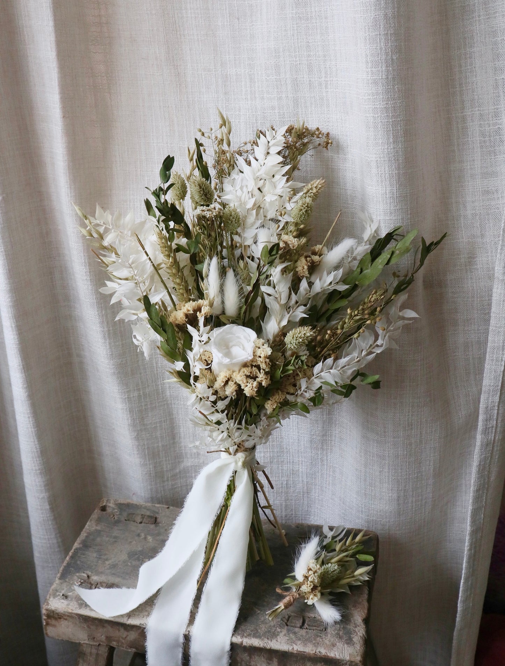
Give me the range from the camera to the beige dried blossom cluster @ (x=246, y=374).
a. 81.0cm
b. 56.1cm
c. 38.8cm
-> a
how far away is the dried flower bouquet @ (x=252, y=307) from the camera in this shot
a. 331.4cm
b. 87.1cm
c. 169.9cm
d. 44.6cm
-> b
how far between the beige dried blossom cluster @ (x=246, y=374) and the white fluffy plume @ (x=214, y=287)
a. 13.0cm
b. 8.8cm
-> b
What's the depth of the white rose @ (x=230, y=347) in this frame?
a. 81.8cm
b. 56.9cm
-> a
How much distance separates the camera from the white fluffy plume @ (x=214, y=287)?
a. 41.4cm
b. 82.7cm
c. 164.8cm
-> b
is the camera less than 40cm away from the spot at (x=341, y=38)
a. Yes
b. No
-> b
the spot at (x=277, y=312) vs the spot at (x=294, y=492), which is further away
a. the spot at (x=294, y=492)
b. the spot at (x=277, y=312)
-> a
